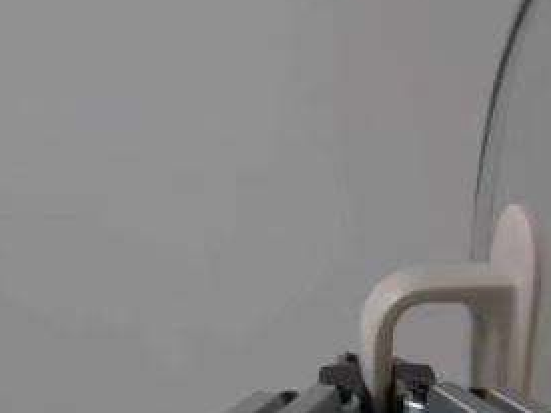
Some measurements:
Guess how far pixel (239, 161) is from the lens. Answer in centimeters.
The range from the camera to pixel (239, 161) is 61.3 cm.
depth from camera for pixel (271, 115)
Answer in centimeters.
The range from the camera to pixel (271, 115) is 59.5 cm.
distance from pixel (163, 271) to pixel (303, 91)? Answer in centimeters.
Going straight from pixel (163, 271) to pixel (303, 91) covers 22.5 cm.
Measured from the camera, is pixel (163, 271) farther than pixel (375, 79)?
yes
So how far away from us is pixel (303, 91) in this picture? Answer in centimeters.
In camera coordinates, pixel (303, 91) has a depth of 58.2 cm.
